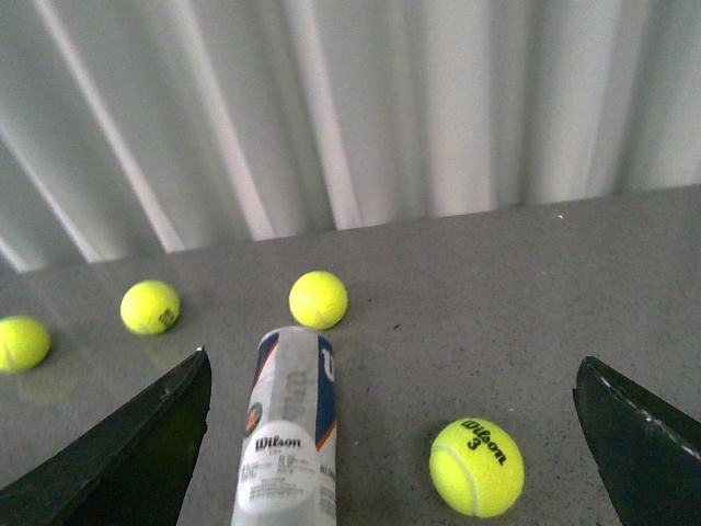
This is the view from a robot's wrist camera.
- how far should the hand go to the side and up or down to be in front of the can
A) left: 5 centimeters, then down: 20 centimeters B) right: 5 centimeters, then up: 20 centimeters C) right: 5 centimeters, then down: 20 centimeters D) left: 5 centimeters, then up: 20 centimeters
- A)
- What's the camera depth reading for the can?
A) 33 centimeters B) 60 centimeters
- A)
